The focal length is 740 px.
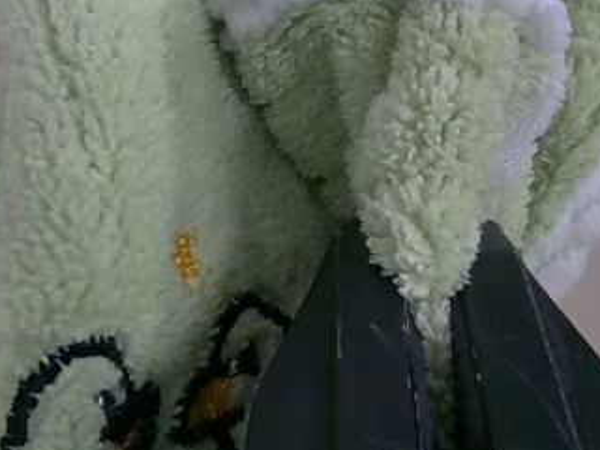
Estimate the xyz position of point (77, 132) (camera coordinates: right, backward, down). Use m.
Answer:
(-0.023, -0.078, -0.010)

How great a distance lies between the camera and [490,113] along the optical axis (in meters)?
0.073

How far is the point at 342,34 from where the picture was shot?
0.080m

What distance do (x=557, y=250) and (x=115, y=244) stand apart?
55mm

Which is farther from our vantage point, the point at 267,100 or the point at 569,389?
the point at 267,100

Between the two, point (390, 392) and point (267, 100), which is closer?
point (390, 392)

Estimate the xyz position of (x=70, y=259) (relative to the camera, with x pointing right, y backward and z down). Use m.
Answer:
(-0.023, -0.077, 0.003)

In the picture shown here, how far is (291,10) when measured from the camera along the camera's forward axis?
83mm

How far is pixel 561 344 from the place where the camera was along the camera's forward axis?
66 millimetres

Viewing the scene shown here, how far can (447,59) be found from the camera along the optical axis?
7.2cm

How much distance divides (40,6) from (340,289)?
44 mm

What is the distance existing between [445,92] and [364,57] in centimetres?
1.1

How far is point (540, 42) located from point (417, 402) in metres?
0.040

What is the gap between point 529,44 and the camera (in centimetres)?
7.6

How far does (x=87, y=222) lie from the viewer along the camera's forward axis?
3.08 inches

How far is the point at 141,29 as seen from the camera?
8.4cm

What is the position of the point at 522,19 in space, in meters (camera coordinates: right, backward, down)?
(0.023, -0.075, -0.021)

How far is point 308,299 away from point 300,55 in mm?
30

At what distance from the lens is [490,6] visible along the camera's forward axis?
0.073 meters
